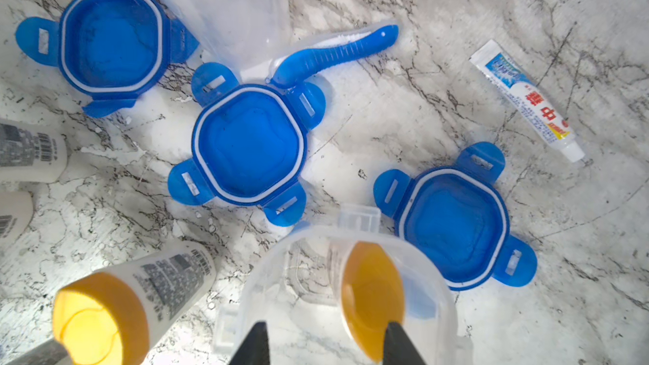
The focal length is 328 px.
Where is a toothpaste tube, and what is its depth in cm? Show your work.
Pixel: (527, 101)
Edge pixels: (480, 48), (582, 158)
Size in the image = sqrt((582 - 480)^2 + (158 - 48)^2) = 150 px
True size: about 12.0 cm
Depth = focal length * true size / size in the image = 328 * 12.0 / 150 = 26.2 cm
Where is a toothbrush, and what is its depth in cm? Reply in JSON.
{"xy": [339, 48], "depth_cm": 25.3}
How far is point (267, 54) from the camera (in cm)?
25.2
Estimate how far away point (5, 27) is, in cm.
26.0
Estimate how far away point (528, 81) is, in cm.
26.4
